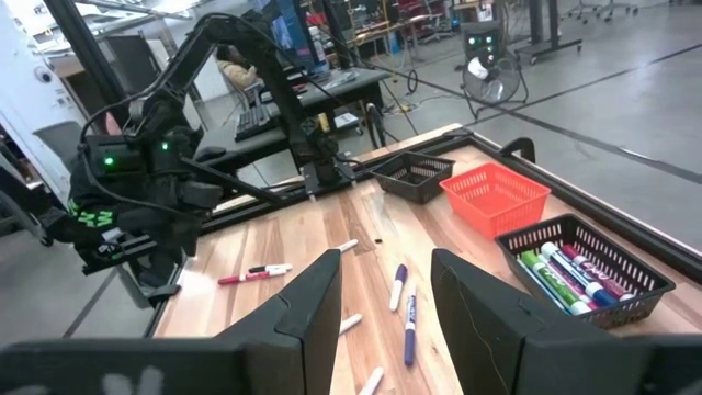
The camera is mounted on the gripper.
- After spinning the image a half circle, would the green marker at 566,296 lie right or left of centre?
- Left
- If a robot mixed up left and right and fetched what it thought was the right one of the blue marker at 410,325 and the green marker at 566,296 in this image, which would it bring, the green marker at 566,296 or the blue marker at 410,325?
- The blue marker
- To close the sideways distance to the blue marker at 410,325, should the arm shift right or left as seen by the wrist camera?
- Right
